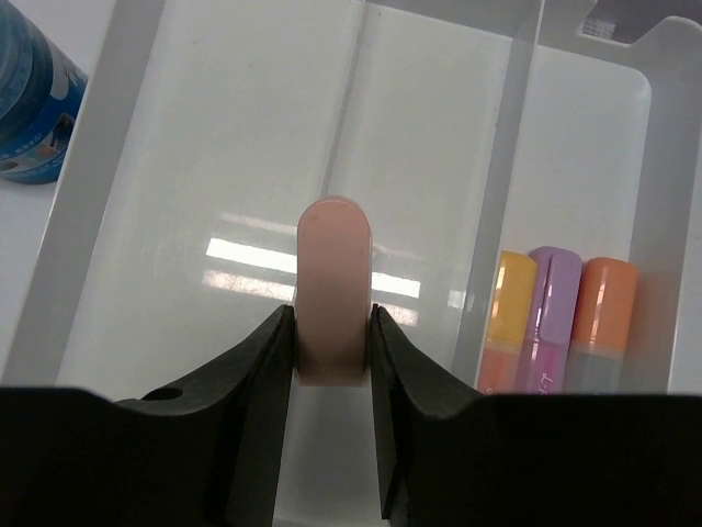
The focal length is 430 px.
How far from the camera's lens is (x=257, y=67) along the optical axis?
0.215 meters

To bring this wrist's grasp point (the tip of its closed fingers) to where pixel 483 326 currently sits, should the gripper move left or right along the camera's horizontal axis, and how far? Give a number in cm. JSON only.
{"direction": "right", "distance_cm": 6.6}

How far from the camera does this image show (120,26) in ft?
0.615

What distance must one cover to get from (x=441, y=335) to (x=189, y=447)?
0.555 feet

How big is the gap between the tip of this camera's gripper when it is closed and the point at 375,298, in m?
0.061

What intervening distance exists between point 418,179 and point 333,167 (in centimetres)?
4.3

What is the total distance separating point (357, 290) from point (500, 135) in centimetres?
13.7

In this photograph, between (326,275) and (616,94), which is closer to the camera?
(326,275)

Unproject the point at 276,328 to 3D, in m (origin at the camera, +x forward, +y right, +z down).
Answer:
(0.121, -0.021, 0.016)

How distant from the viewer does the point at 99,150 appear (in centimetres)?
19.1

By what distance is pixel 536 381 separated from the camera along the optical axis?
0.640 ft

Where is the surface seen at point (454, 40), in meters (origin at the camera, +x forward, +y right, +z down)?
(0.223, 0.054, -0.120)

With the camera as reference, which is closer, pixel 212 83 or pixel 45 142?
pixel 45 142

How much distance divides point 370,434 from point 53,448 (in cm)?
18.3

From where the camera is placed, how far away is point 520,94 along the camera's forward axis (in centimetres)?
21.7

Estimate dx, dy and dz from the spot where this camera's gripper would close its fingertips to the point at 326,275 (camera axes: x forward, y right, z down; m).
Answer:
(-0.020, -0.001, -0.015)

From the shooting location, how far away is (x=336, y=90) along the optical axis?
0.710ft

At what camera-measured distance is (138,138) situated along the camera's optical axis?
0.683ft

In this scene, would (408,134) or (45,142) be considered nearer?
(45,142)

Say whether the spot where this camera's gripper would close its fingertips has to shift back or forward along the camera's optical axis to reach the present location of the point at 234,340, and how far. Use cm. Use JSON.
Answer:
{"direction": "forward", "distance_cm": 5.1}

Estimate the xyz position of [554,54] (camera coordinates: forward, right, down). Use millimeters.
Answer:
(226, 108, -114)

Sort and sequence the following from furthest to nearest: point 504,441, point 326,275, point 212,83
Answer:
1. point 212,83
2. point 326,275
3. point 504,441

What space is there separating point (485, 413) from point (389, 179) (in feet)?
0.620

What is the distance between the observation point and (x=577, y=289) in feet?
0.654

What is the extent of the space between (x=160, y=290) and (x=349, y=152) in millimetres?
113

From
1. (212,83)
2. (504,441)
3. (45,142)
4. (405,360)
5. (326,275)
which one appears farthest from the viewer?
(212,83)

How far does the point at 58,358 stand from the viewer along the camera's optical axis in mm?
193
